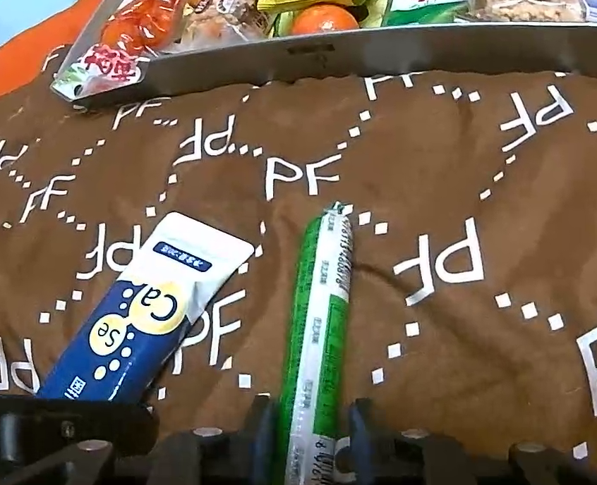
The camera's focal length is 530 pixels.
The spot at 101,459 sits 0.08 m from the camera.
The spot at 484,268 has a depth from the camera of 0.16 m.
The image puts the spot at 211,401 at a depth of 0.16 m.
